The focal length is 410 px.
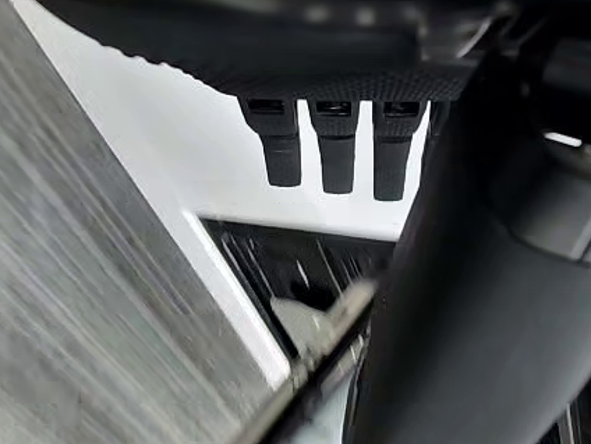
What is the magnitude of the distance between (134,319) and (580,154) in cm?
76.7

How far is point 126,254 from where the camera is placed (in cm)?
71.2

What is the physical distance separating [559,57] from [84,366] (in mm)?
763

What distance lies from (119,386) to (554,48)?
0.794 metres

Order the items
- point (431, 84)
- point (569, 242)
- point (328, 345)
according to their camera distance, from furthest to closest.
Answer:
1. point (328, 345)
2. point (431, 84)
3. point (569, 242)

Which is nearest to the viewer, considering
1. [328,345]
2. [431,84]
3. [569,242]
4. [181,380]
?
[569,242]

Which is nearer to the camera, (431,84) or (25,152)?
(431,84)

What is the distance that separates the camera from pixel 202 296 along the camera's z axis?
801 millimetres

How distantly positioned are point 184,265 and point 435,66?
0.758m

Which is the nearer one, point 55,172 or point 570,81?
point 570,81

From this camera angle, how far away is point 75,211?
2.169 ft

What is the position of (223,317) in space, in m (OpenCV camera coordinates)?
(-0.132, 0.183, 0.833)

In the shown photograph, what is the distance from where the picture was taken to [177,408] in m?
0.786

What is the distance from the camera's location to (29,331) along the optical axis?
63.6cm

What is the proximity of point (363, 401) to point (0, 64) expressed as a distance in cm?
68.8

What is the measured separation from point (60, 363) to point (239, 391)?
0.329 meters

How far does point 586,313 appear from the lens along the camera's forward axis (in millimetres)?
38

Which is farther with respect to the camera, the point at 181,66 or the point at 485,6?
the point at 181,66

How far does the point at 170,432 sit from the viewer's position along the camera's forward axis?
2.562ft

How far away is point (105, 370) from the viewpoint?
0.704 metres

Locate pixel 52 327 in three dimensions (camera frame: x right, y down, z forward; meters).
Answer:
(-0.335, 0.148, 0.654)

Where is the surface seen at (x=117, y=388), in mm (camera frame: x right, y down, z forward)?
(-275, 264, 719)

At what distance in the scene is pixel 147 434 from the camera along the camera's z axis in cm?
75.4
